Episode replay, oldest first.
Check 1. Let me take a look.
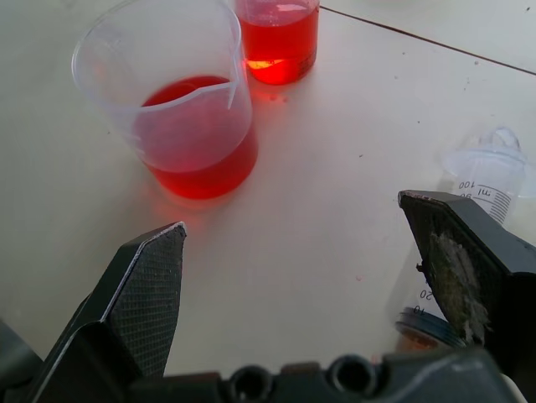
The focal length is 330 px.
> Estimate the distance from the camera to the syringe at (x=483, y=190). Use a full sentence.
The syringe at (x=483, y=190) appears at a camera distance of 201 mm.
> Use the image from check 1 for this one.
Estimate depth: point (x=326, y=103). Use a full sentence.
The distance from the camera to point (x=326, y=103) is 243 mm.
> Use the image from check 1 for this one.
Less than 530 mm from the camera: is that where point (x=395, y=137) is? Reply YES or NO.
YES
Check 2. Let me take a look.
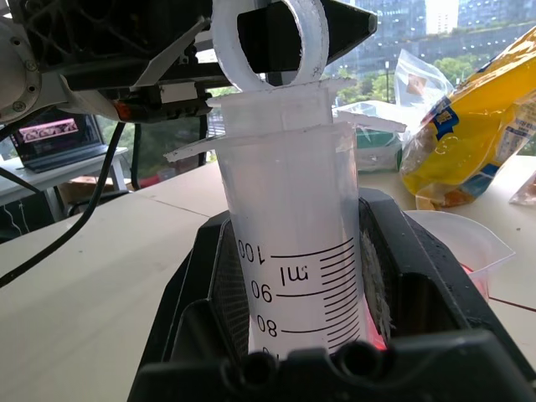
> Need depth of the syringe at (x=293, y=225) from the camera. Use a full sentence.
From where the picture was taken, the syringe at (x=293, y=225) is about 76 mm away.
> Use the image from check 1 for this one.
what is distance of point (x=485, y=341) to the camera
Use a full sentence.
The distance from the camera to point (x=485, y=341) is 66 mm.
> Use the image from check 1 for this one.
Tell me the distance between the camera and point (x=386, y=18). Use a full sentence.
The camera sees point (x=386, y=18) at a depth of 279 mm.
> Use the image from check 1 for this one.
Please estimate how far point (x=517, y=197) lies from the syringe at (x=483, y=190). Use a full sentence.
Between point (x=517, y=197) and the syringe at (x=483, y=190), the distance is 19 mm.
